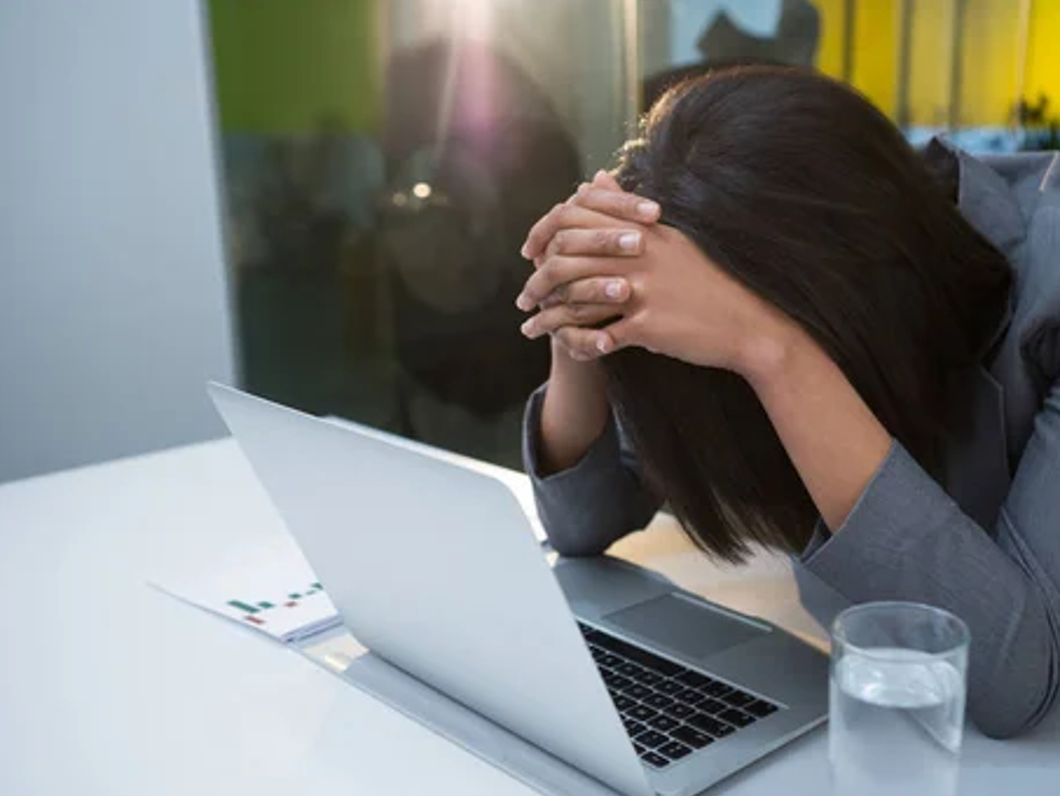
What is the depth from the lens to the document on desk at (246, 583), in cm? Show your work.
Edge pixels: (157, 588), (296, 545)
True size parallel to the image plane ≈ 12.3 cm
Size in the image = √((296 − 157)² + (588 − 545)²) = 145 px
Focal length ≈ 1160 px
Depth = focal length × true size ÷ size in the image = 1160 × 12.3 ÷ 145 = 98.4 cm
